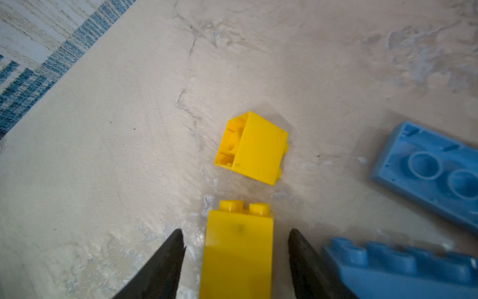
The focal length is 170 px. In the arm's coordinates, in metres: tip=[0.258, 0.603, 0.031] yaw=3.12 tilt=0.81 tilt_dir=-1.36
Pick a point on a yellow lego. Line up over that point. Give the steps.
Yellow lego: pixel (238, 254)
Going straight down, the gripper lands at: (237, 244)
Gap right in the picture: about 0.005 m
Gap up in the picture: about -0.001 m
Picture right, in the arm's axes = (cos(yaw), sin(yaw)) = (cos(3.12), sin(3.12)) = (-1.000, 0.022)
Picture up, in the arm's axes = (-sin(yaw), cos(yaw)) = (-0.022, -1.000)
Move = gap right * picture right + gap up * picture up = 0.005 * (-1.000, 0.022) + (-0.001) * (-0.022, -1.000) = (-0.005, 0.001) m
Target = tip + move = (0.258, 0.603) + (-0.005, 0.001) = (0.253, 0.604) m
Length of the move = sqrt((-0.005)^2 + 0.001^2) = 0.005 m
Lined up already (within 0.02 m)? 0.005 < 0.02, so yes
